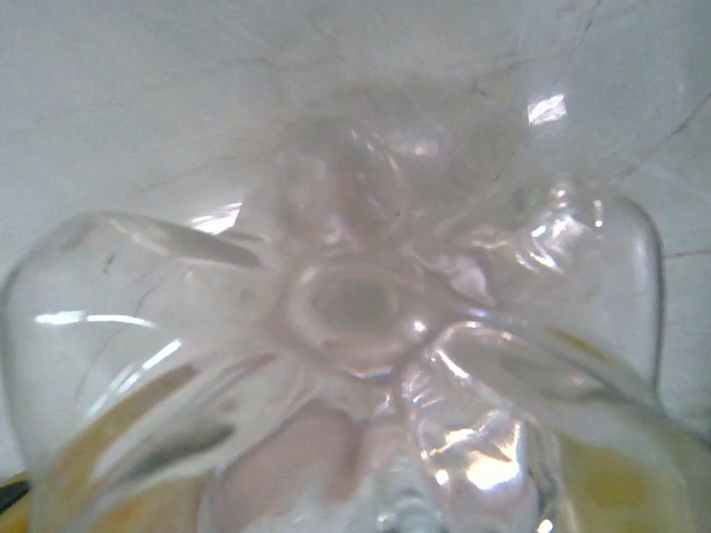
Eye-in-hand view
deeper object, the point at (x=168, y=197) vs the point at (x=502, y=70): the point at (x=168, y=197)
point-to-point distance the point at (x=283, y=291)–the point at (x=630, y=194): 0.086 meters
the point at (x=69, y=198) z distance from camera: 0.107 meters
